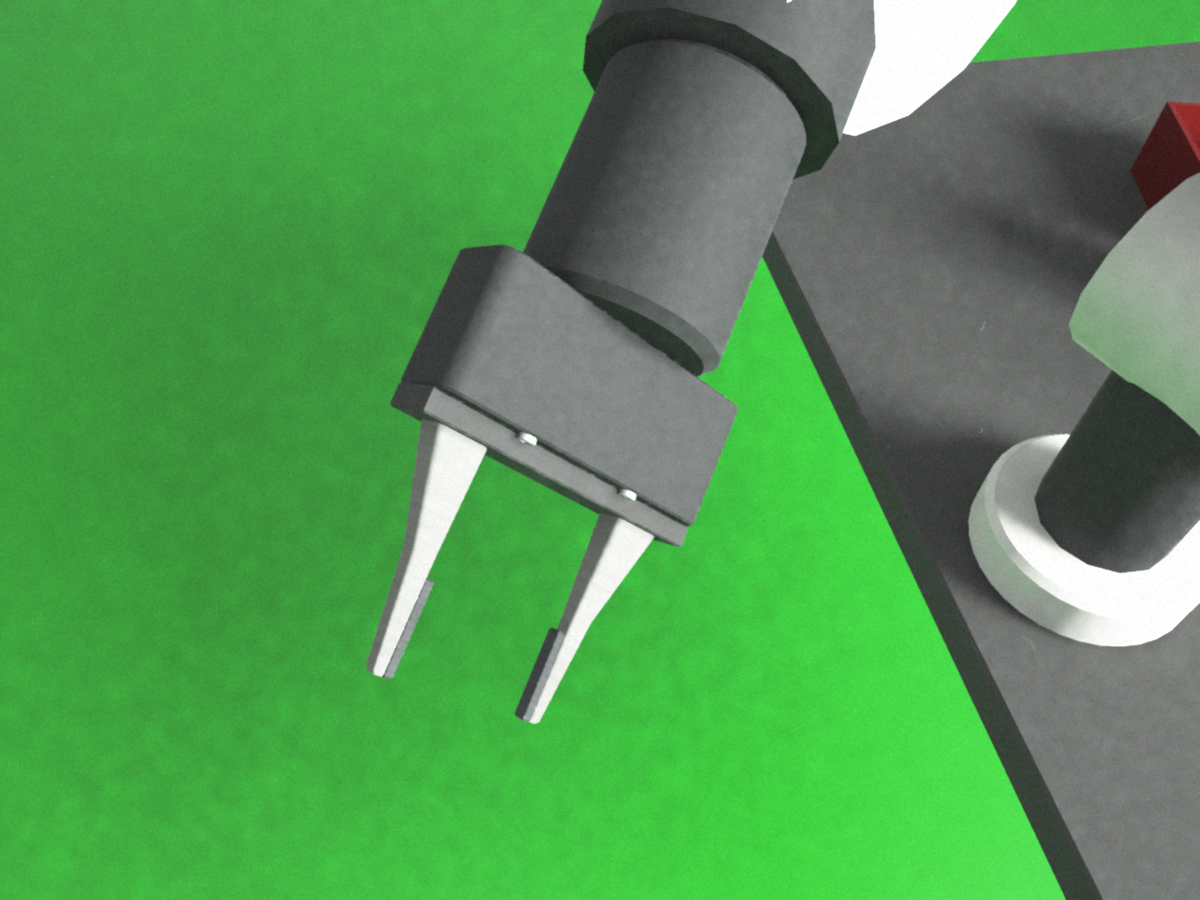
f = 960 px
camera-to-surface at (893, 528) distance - 578 mm
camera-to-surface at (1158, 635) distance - 501 mm
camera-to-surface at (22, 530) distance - 1640 mm
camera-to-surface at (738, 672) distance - 1508 mm
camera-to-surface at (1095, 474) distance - 463 mm
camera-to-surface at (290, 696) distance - 1465 mm
